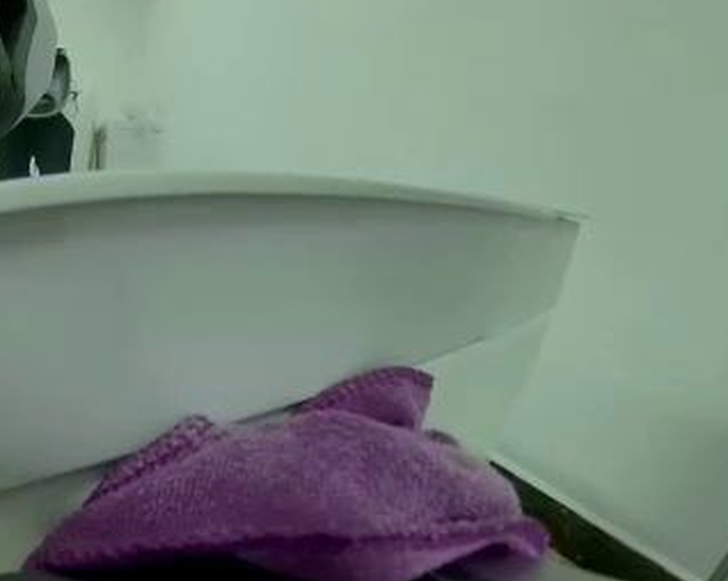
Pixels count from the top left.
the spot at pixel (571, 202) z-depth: 49.0 centimeters
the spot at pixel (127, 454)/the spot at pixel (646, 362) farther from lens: the spot at pixel (646, 362)
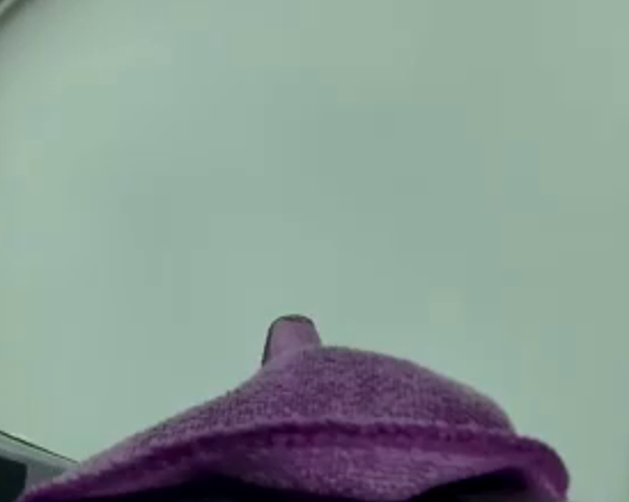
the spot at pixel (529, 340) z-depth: 66.5 centimeters
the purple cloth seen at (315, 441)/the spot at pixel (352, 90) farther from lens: the spot at pixel (352, 90)
